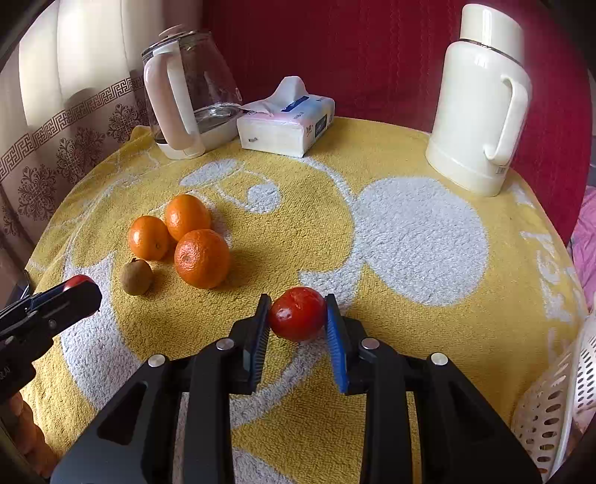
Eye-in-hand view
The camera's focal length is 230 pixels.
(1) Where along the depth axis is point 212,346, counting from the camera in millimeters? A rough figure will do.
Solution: 76 millimetres
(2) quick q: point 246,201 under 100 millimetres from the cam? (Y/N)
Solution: N
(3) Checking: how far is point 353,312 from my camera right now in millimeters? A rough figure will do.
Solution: 135 millimetres
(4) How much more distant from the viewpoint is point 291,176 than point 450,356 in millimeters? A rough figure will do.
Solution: 122 millimetres
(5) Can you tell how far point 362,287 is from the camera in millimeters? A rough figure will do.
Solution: 146 millimetres
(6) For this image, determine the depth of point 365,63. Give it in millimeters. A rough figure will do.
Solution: 538 millimetres
